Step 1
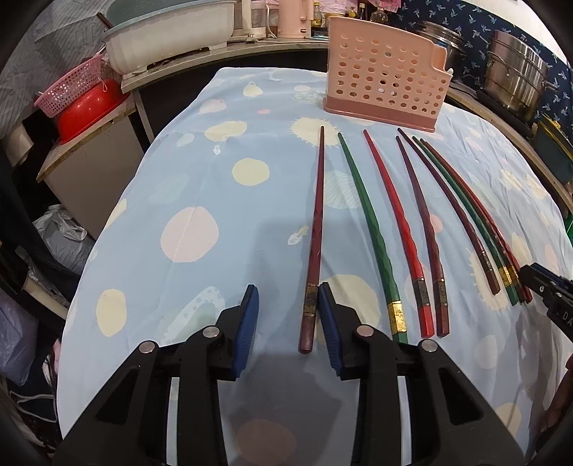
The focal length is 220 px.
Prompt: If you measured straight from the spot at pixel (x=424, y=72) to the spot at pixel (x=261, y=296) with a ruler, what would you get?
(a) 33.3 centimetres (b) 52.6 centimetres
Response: a

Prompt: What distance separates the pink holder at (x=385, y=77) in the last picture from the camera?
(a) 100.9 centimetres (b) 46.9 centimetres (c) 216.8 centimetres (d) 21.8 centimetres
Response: d

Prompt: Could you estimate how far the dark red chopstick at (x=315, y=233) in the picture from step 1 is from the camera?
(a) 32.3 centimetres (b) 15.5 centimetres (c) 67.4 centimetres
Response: b

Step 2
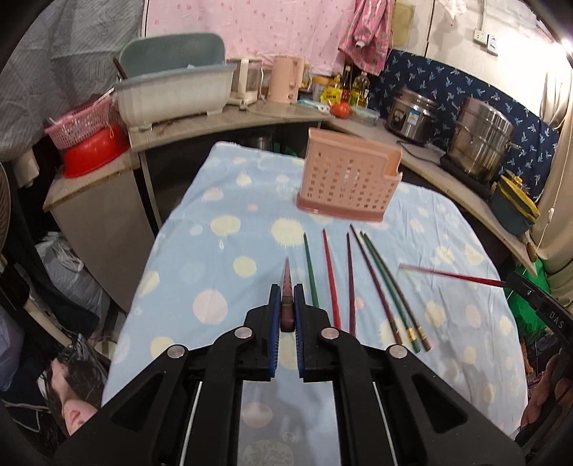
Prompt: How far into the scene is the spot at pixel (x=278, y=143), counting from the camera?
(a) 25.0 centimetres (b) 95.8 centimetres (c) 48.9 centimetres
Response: b

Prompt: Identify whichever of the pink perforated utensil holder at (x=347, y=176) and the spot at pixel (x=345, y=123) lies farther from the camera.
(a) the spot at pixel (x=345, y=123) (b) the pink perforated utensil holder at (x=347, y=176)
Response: a

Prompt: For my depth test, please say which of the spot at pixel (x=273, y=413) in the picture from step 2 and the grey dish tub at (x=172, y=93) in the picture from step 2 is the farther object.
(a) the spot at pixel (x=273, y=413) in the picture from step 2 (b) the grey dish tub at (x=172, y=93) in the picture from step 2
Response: b

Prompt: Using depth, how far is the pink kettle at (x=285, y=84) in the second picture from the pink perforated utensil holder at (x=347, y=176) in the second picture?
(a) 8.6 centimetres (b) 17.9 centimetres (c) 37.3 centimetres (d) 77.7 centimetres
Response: d

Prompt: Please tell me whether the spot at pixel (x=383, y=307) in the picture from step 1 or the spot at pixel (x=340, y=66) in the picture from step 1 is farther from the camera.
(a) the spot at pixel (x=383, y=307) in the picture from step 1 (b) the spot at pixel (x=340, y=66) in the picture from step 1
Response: b

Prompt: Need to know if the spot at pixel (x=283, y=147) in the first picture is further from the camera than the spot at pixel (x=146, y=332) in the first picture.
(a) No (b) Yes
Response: b

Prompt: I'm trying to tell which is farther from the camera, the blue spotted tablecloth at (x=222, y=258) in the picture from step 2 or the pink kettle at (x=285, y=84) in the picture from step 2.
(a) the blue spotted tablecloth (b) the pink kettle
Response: b

